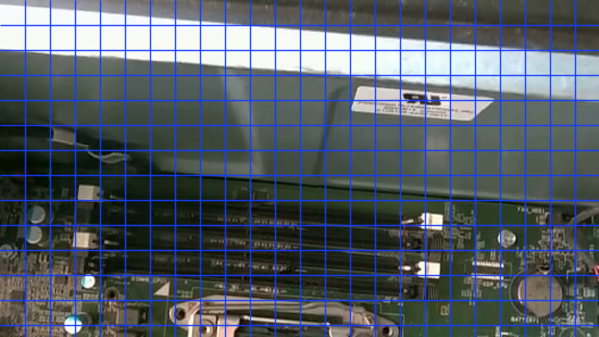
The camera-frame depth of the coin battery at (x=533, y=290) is 21.0 centimetres.
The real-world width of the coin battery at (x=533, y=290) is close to 2.3 centimetres.
